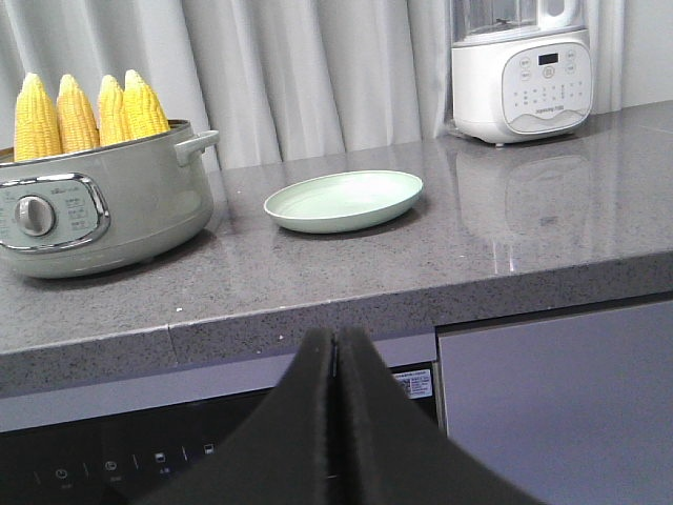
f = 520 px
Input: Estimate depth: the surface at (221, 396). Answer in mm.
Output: roughly 485 millimeters
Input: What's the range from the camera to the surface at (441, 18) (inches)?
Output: roughly 39.3 inches
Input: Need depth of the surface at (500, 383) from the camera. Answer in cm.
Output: roughly 49.5 centimeters
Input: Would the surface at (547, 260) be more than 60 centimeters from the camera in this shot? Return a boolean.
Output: false
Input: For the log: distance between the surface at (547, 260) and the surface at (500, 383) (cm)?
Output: roughly 12.7 centimeters
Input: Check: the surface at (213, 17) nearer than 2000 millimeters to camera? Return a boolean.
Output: true
